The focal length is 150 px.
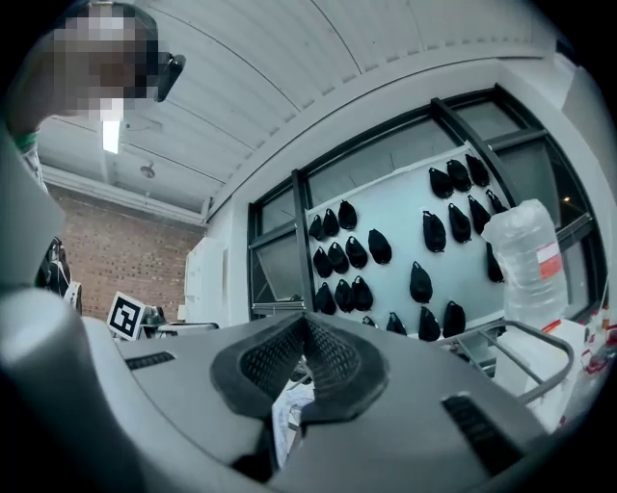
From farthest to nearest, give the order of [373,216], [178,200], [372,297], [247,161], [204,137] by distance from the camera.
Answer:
[178,200] → [247,161] → [204,137] → [373,216] → [372,297]

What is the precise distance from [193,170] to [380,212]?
2416 millimetres

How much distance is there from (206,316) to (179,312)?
1.684 feet

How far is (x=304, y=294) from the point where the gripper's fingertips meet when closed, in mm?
1190

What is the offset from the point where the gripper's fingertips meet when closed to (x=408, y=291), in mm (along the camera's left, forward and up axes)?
(-710, 746, -290)

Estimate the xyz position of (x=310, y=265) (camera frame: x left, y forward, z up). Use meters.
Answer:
(-0.047, 1.293, -0.215)

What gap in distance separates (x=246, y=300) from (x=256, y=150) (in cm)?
189.8

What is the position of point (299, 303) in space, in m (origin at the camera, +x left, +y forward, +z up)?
(0.058, 1.271, -0.572)

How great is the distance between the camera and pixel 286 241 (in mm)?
1716

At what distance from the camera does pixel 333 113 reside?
3.598 ft

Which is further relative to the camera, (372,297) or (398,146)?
(398,146)

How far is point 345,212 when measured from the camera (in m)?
1.201

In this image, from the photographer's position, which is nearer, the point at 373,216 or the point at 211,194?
the point at 373,216

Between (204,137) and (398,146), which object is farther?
(204,137)

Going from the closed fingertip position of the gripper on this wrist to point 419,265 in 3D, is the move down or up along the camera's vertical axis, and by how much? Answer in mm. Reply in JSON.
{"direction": "down", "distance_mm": 110}

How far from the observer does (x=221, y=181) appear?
2004 millimetres

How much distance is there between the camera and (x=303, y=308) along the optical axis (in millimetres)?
1233

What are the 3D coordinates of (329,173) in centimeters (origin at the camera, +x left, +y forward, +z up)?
(-26.9, 156.8, 77.3)

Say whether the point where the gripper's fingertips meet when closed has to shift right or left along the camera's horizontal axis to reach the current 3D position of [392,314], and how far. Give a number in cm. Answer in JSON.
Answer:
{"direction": "right", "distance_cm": 60.7}

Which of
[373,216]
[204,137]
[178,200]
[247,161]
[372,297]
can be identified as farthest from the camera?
[178,200]

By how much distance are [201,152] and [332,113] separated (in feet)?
5.268

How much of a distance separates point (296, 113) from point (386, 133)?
955mm

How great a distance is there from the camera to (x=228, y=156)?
63.87 inches

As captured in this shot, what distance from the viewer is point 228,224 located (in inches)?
73.66

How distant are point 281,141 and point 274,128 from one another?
190 mm

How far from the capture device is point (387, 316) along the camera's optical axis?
896 mm

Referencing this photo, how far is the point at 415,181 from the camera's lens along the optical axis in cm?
93.2
